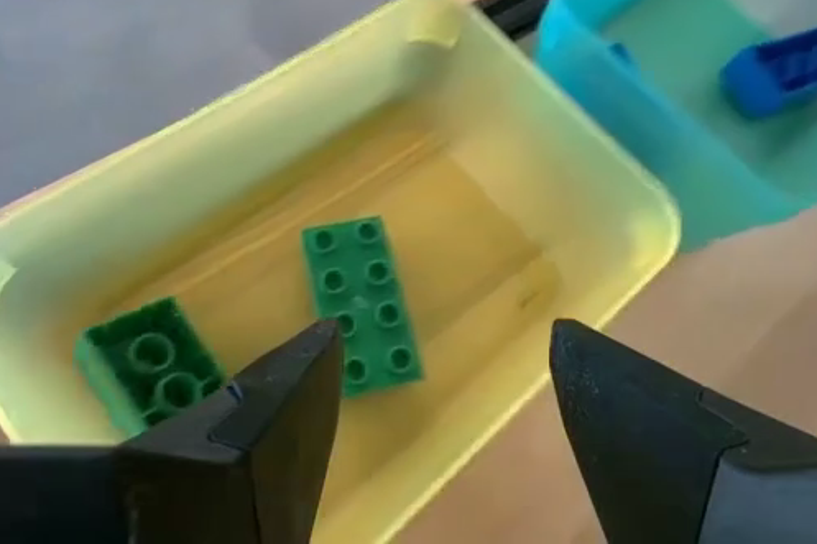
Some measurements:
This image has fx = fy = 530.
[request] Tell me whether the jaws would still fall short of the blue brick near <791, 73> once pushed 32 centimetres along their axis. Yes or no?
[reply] No.
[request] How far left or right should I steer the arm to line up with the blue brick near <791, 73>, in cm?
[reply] Right 18.1 centimetres.
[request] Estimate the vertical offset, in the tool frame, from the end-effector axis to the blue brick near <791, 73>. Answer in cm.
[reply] Up 5.0 centimetres.
